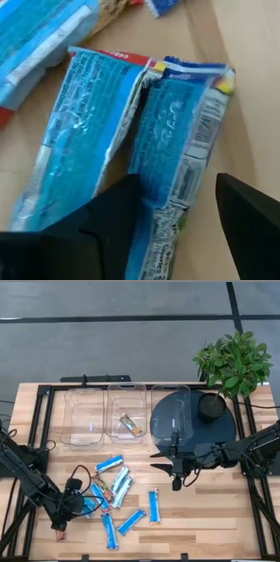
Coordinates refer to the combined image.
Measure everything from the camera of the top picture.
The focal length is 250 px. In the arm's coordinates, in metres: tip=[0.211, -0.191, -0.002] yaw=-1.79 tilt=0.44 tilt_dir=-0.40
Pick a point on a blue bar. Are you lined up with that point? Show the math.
Blue bar: pixel (181, 148)
Going straight down, the gripper lands at: (178, 186)
Error right in the image ≈ -0.001 m
Error up in the image ≈ 0.015 m
Image right, in the arm's axes = (cos(yaw), sin(yaw)) = (cos(-1.79), sin(-1.79)) = (-0.217, -0.976)
Image up, in the arm's axes = (-sin(yaw), cos(yaw)) = (0.976, -0.217)
Move = error right * image right + error up * image up = -0.001 * (-0.217, -0.976) + 0.015 * (0.976, -0.217) = (0.015, -0.002) m
New position = tip + move = (0.211, -0.191) + (0.015, -0.002) = (0.226, -0.193) m
Distance to move = sqrt(0.015^2 + (-0.002)^2) = 0.015 m
Lined up (within 0.02 m)? 0.015 < 0.02, so yes
